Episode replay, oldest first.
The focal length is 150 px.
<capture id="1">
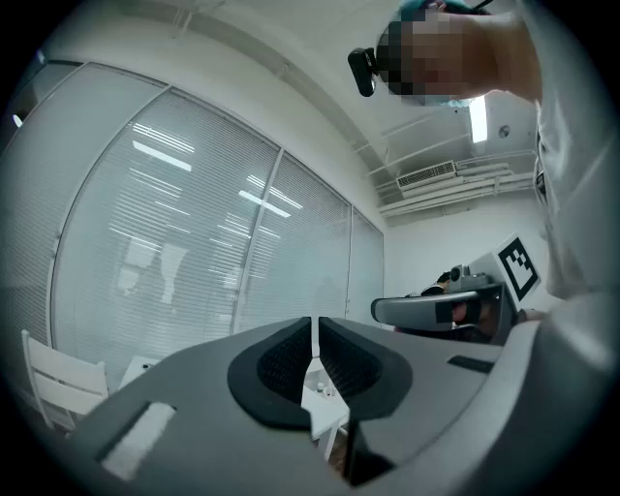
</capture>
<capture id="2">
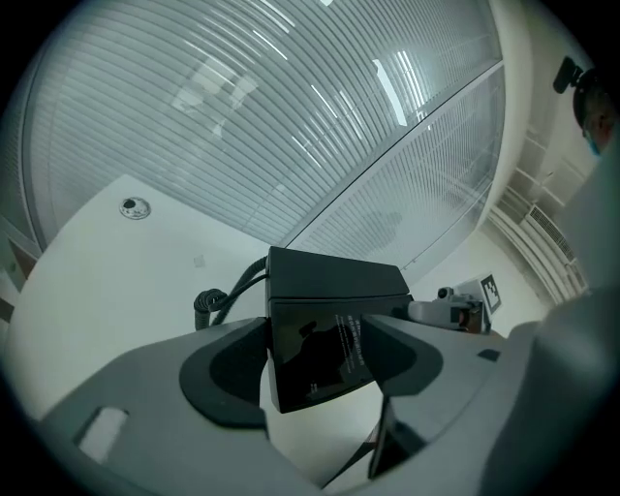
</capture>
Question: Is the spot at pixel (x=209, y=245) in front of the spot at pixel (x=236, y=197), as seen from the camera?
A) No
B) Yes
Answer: B

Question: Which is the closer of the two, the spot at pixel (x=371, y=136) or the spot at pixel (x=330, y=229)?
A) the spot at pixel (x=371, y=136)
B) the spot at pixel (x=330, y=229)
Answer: A

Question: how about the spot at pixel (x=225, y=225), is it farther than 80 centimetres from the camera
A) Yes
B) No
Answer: B

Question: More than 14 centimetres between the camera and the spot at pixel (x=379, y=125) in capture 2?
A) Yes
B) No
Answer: A

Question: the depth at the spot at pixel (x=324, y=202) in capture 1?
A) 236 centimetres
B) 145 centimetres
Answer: B

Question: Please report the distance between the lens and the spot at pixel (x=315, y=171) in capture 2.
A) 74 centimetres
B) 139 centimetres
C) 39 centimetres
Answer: C

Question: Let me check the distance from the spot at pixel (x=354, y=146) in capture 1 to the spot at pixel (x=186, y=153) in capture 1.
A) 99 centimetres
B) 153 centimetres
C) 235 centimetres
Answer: C

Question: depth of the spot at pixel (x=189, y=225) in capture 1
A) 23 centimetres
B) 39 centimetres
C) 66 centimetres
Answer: C

